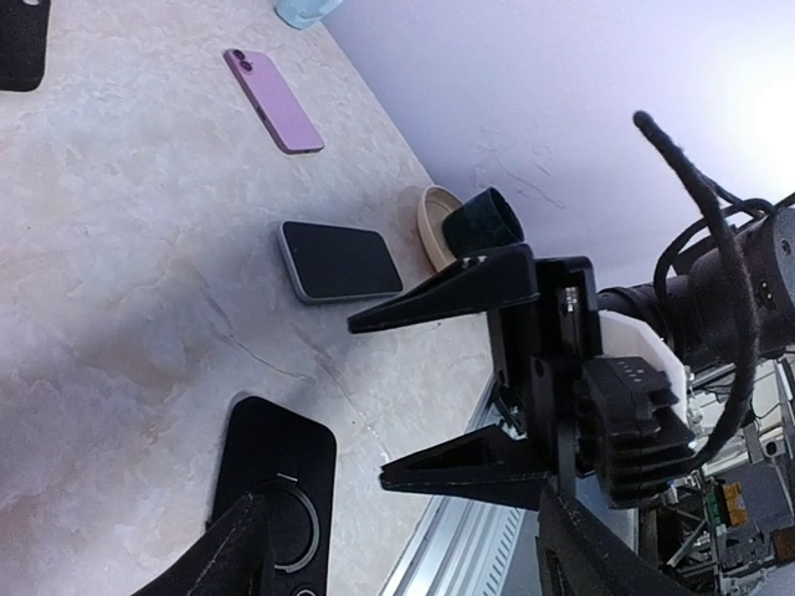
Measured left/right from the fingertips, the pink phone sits 5 inches to the left.
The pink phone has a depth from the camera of 16 inches.
